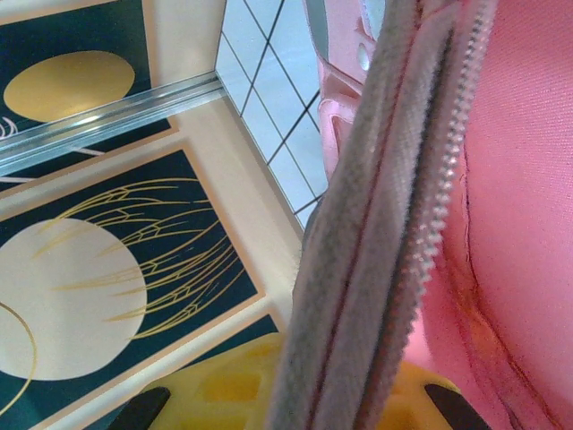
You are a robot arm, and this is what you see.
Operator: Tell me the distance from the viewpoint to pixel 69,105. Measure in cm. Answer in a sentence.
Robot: From the lens, pixel 69,105 is about 55.7 cm away.
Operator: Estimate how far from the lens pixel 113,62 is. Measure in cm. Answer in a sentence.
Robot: The z-distance from the camera to pixel 113,62 is 51.6 cm.
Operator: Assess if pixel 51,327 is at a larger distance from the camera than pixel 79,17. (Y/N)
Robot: Y
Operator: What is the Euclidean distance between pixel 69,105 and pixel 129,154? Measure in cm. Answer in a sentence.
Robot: The Euclidean distance from pixel 69,105 to pixel 129,154 measures 12.0 cm.
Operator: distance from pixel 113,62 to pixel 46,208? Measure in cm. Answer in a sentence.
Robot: Going straight from pixel 113,62 to pixel 46,208 covers 26.6 cm.
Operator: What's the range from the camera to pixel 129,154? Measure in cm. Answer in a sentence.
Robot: Pixel 129,154 appears at a camera distance of 63.8 cm.
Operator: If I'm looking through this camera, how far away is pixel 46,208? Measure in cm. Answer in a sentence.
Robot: From the viewpoint of this photo, pixel 46,208 is 58.3 cm away.
